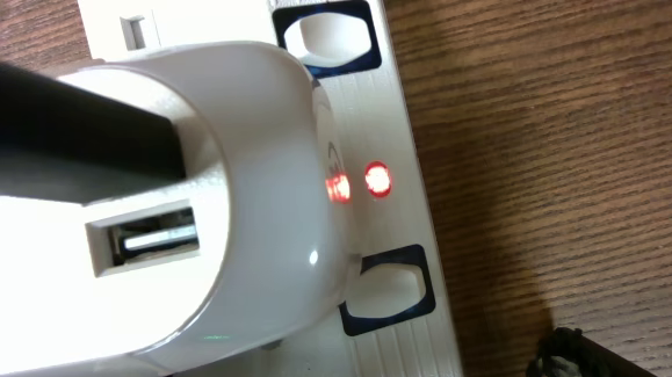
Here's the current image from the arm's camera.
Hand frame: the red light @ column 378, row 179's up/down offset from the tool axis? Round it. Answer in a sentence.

According to the wrist camera, the red light @ column 378, row 179 sits relative to the claw's center line at 0.04 metres up.

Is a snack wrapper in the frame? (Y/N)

N.

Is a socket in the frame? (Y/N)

Y.

